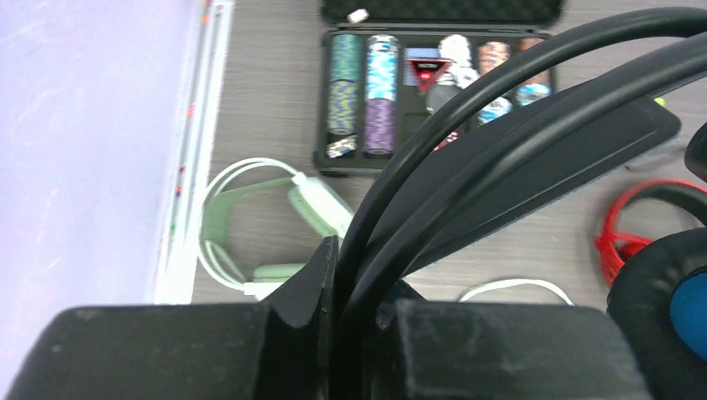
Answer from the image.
Please compare the spot at (660, 222) and the spot at (75, 201) and say which is nearer to the camera.
The spot at (75, 201) is nearer.

Does the spot at (629, 21) sit beyond the 40 millimeters mark from the camera?
Yes

Find the depth of the spot at (299, 20).
Around 586 millimeters.

Estimate how far from the lens the spot at (77, 90) is.
Somewhere near 405 millimeters.

Of the spot at (637, 43) and the spot at (26, 185), which sits deeper in the scene?
I'd go with the spot at (637, 43).

Find the real distance, not the image one, between the spot at (299, 20) and the spot at (660, 222).
Around 623 millimeters, point to point.

